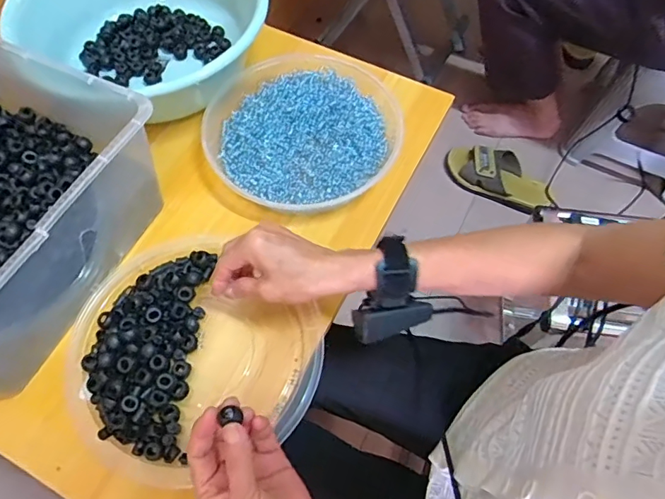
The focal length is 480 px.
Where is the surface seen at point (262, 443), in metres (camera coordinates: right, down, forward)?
(-0.054, 0.150, 0.370)

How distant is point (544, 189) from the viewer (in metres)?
1.092

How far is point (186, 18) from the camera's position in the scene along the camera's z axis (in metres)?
0.670

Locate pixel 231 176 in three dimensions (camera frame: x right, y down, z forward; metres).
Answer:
(-0.115, -0.083, 0.543)

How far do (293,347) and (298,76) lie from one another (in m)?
0.337

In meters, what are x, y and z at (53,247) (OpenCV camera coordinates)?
(-0.240, -0.002, 0.411)

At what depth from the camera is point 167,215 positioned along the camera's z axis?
55.4 cm

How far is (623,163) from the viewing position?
1108 millimetres

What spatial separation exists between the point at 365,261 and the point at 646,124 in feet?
3.741

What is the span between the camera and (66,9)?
60.8cm

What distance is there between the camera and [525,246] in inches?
15.49

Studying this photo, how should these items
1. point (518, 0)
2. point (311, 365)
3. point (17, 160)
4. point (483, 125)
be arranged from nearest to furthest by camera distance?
point (311, 365), point (17, 160), point (518, 0), point (483, 125)

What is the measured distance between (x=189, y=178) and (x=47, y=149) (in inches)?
5.98

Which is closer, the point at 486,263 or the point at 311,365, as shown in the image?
the point at 486,263

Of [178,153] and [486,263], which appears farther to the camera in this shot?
[178,153]

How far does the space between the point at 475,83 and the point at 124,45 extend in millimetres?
962

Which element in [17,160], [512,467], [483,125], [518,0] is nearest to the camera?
[512,467]

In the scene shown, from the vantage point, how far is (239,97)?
1.982 feet

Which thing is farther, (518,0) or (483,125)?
(483,125)

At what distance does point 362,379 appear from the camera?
1.759 feet

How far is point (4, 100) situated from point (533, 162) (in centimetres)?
106.6

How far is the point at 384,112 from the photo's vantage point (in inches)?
22.96

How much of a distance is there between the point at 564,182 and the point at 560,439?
1012mm
